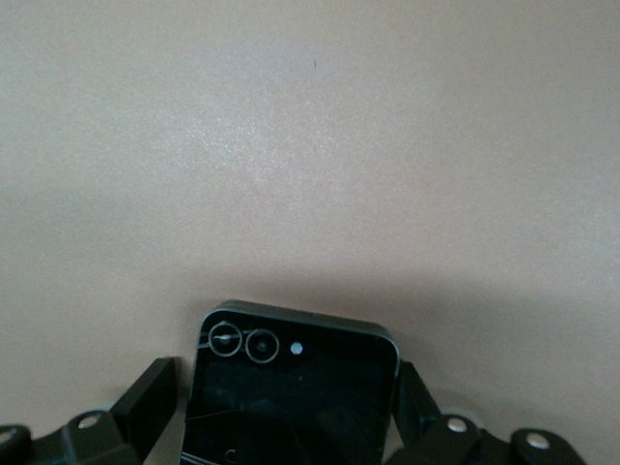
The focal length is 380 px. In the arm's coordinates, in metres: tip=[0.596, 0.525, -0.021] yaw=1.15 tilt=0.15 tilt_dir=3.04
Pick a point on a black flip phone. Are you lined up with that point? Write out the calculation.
Black flip phone: pixel (291, 392)
Spot straight below the gripper: (287, 370)
Offset right in the picture ≈ 0.005 m
Offset up in the picture ≈ 0.003 m
Picture right, in the arm's axes = (cos(yaw), sin(yaw)) = (cos(1.15), sin(1.15)) = (0.408, 0.913)
Picture up, in the arm's axes = (-sin(yaw), cos(yaw)) = (-0.913, 0.408)
Move = offset right · picture right + offset up · picture up = 0.005 · (0.408, 0.913) + 0.003 · (-0.913, 0.408) = (-0.001, 0.006) m
Target = tip + move = (0.596, 0.525) + (-0.001, 0.006) = (0.595, 0.531) m
Length of the move = √((-0.001)² + 0.006²) = 0.006 m
Lined up (within 0.02 m)? 0.006 < 0.02, so yes
